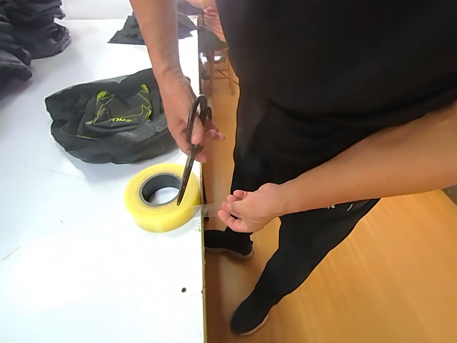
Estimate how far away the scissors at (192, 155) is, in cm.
37.0
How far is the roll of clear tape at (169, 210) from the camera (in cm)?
45.6
